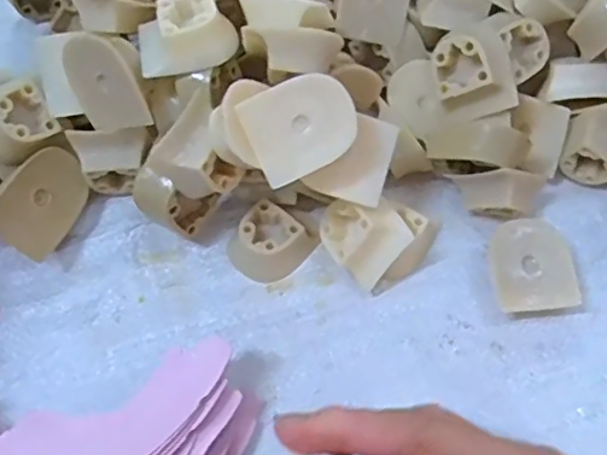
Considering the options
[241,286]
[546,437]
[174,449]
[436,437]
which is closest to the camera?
[436,437]

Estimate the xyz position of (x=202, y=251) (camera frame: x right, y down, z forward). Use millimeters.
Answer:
(-57, 14, 379)

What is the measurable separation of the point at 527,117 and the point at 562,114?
2.2 centimetres

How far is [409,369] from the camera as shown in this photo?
13.55 inches

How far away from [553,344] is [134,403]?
211 millimetres

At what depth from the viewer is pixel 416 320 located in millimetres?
358

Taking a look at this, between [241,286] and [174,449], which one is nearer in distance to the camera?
[174,449]

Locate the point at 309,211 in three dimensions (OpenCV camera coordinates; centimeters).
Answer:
(0.3, -0.9, 37.7)

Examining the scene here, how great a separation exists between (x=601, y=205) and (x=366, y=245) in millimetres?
146

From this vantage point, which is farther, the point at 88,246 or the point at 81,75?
the point at 88,246

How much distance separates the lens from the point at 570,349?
0.35 meters

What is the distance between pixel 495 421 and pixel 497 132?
146mm

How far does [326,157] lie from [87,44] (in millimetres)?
129

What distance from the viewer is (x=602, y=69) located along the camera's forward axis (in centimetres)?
36.5

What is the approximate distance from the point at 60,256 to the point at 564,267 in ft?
0.89

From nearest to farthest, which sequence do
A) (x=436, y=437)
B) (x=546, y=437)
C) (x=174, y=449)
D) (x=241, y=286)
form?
(x=436, y=437)
(x=174, y=449)
(x=546, y=437)
(x=241, y=286)

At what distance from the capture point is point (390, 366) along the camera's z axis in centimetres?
34.5

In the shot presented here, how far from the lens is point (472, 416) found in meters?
0.33

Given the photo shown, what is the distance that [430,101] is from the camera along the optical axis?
385 millimetres

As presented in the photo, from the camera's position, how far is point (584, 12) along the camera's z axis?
359mm

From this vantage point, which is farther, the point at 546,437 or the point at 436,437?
the point at 546,437

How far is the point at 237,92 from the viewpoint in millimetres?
308

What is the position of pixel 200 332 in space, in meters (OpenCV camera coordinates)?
(-0.054, 0.055, 0.356)
